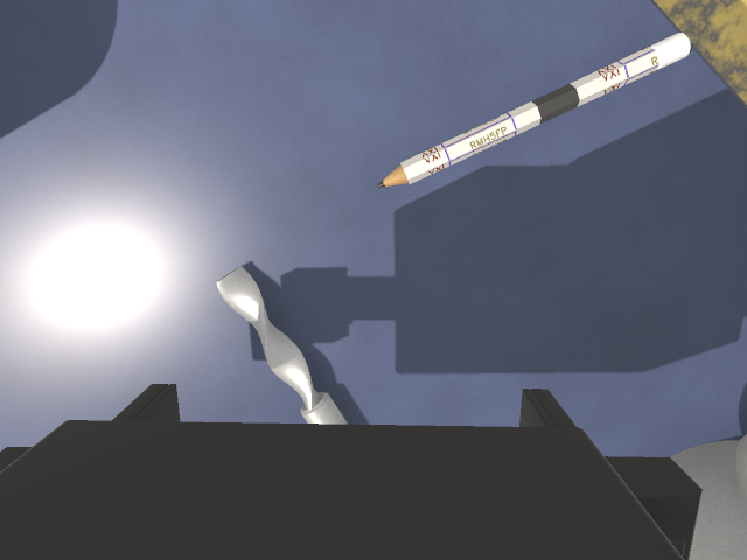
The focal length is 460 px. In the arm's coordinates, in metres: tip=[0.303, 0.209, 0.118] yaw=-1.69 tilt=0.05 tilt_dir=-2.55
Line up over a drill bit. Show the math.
Drill bit: pixel (278, 347)
Going straight down, the gripper lands at: (352, 360)
Offset right in the image ≈ -0.025 m
Offset up in the image ≈ 0.009 m
Image right, in the arm's axes = (cos(yaw), sin(yaw)) = (cos(-1.69), sin(-1.69)) = (-0.119, -0.993)
Image up, in the arm's axes = (-sin(yaw), cos(yaw)) = (0.993, -0.119)
Move = offset right × image right + offset up × image up = -0.025 × (-0.119, -0.993) + 0.009 × (0.993, -0.119) = (0.012, 0.024) m
Goal = tip + move = (0.303, 0.209) + (0.012, 0.024) = (0.315, 0.233) m
Length of the move = √(0.012² + 0.024²) = 0.027 m
Lined up to begin with (within 0.02 m)? 0.027 ≥ 0.02, so no
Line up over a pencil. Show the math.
Pencil: pixel (540, 110)
Going straight down, the gripper lands at: (352, 360)
Offset right in the image ≈ 0.059 m
Offset up in the image ≈ 0.087 m
Image right, in the arm's axes = (cos(yaw), sin(yaw)) = (cos(-1.69), sin(-1.69)) = (-0.119, -0.993)
Image up, in the arm's axes = (-sin(yaw), cos(yaw)) = (0.993, -0.119)
Move = offset right × image right + offset up × image up = 0.059 × (-0.119, -0.993) + 0.087 × (0.993, -0.119) = (0.079, -0.069) m
Goal = tip + move = (0.303, 0.209) + (0.079, -0.069) = (0.382, 0.140) m
Length of the move = √(0.079² + (-0.069)²) = 0.105 m
Lined up to begin with (within 0.02 m)? 0.105 ≥ 0.02, so no
